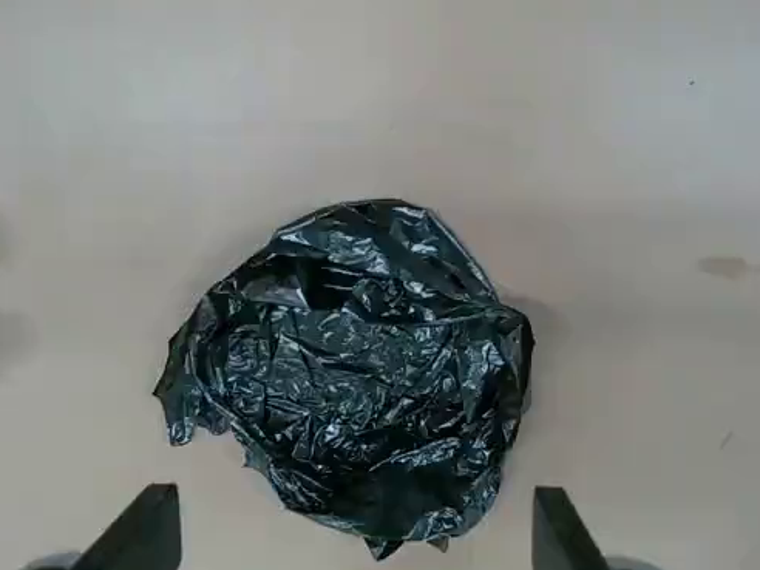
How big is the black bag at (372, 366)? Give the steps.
Physical size ~ 33.9 cm
Edges: (220, 281), (511, 445)
Size in pixels = sqrt((511 - 220)**2 + (445 - 281)**2) = 334 px
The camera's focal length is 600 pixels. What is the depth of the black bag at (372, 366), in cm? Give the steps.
Distance = focal length * physical size / size in pixels = 600 * 33.9 / 334 = 60.9 cm
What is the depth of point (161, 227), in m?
0.620
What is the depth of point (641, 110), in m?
0.591
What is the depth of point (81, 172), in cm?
60.6
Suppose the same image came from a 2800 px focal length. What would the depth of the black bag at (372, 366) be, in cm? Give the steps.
Distance = focal length * physical size / size in pixels = 2800 * 33.9 / 334 = 284.2 cm
